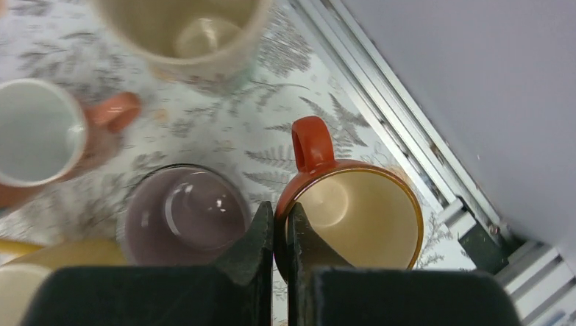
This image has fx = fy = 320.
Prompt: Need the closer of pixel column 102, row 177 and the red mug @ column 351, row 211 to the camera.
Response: red mug @ column 351, row 211

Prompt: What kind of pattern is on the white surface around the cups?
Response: It has a pattern of grey fern-like leaves and small plants.

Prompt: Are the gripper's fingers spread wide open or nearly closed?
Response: The gripper's fingers are nearly closed.

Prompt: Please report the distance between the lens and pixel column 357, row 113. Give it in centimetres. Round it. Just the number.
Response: 31

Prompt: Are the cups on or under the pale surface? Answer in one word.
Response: On

